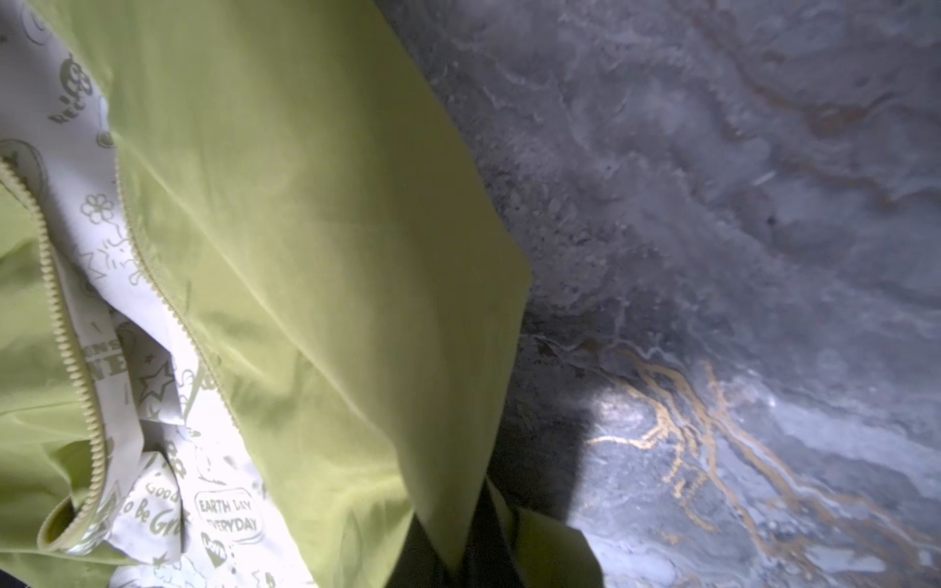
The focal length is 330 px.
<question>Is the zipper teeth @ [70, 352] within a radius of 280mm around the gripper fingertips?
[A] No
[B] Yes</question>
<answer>[B]</answer>
